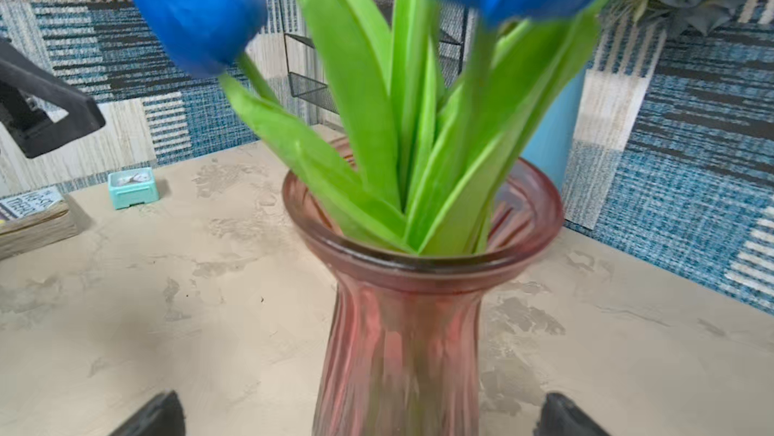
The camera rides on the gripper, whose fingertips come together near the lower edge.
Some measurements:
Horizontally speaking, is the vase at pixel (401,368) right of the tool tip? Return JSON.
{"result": true}
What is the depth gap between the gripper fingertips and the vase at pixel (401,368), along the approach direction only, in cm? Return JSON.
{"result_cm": 3.8}
